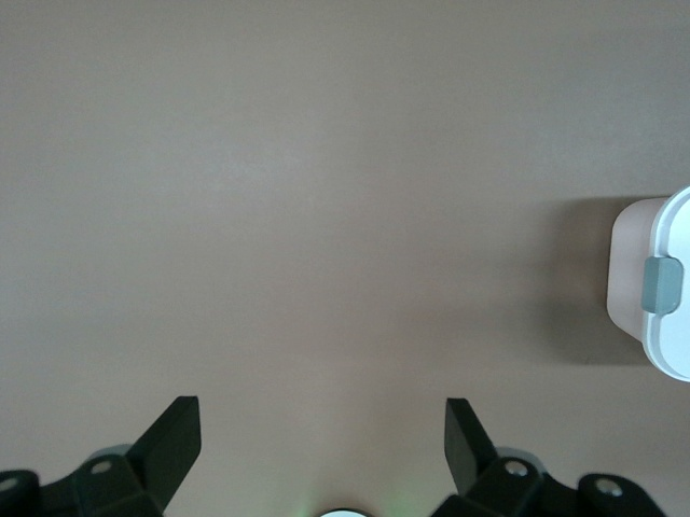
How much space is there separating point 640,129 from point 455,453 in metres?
0.651

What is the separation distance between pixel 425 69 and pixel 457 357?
1.434ft

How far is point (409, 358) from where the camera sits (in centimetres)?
66.4

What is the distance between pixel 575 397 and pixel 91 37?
36.58 inches

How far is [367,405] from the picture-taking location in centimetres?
68.0

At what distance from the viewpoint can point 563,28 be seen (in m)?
0.582

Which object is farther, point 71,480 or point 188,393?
point 188,393

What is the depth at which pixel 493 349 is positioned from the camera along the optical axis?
654mm

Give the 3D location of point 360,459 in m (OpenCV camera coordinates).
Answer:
(0.020, 0.328, 0.694)

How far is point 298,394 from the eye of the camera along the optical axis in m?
0.684

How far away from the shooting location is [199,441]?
159 mm

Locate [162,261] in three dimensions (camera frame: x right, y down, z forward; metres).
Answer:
(-0.297, -0.003, 0.664)

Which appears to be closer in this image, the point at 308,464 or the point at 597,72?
the point at 597,72

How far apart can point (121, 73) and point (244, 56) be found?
0.627 ft

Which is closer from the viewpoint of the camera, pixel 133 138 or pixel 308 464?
pixel 133 138

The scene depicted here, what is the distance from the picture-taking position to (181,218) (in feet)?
2.140

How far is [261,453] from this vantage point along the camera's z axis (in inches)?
27.68

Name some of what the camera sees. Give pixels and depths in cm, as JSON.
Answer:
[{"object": "box", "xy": [658, 285], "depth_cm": 47.1}]
